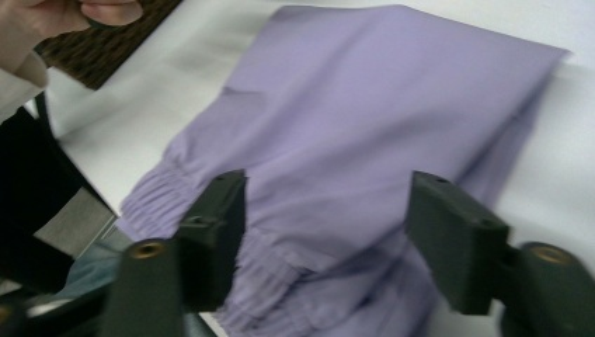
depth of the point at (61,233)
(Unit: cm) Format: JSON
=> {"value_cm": 133.4}
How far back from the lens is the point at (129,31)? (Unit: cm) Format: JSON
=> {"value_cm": 37.4}
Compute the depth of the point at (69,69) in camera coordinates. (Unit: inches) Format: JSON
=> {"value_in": 13.7}
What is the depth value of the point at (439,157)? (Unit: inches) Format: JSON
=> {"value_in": 5.1}
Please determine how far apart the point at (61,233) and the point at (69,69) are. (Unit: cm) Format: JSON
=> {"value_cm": 131.8}
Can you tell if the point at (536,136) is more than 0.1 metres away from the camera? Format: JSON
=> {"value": true}
